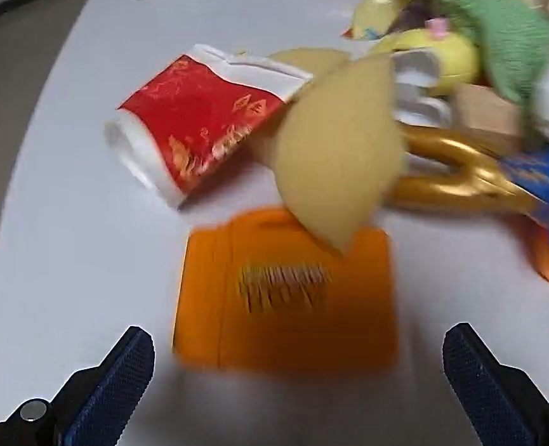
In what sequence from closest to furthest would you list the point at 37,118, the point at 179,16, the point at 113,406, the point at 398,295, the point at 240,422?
the point at 113,406
the point at 240,422
the point at 398,295
the point at 37,118
the point at 179,16

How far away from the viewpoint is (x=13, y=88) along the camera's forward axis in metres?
1.549

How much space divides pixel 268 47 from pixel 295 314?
203mm

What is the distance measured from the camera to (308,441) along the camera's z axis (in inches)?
5.26

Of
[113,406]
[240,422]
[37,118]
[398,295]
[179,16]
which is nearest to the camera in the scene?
[113,406]

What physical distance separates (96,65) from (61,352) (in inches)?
8.88

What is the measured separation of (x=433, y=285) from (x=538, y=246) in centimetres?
5.8

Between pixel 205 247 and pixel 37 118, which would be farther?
pixel 37 118

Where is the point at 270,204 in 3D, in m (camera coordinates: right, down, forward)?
(-0.002, -0.009, 0.192)

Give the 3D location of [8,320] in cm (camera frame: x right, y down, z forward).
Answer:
(-14.2, 5.0, 16.7)

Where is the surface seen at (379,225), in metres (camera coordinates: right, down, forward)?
(0.050, 0.001, 0.182)

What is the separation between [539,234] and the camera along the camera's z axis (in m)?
0.154

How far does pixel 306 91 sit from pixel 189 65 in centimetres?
6.7

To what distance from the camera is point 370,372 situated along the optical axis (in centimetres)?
14.0

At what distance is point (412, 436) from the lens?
13.0 centimetres

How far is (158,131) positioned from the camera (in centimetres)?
15.9

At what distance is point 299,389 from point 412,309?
5.9 centimetres

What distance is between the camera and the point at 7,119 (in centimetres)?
141.8

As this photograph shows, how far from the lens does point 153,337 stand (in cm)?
16.1

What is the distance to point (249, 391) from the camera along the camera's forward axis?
0.479ft

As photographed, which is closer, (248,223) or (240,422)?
(240,422)

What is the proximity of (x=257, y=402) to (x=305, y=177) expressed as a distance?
0.298 ft

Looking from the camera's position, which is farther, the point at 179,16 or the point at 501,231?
the point at 179,16
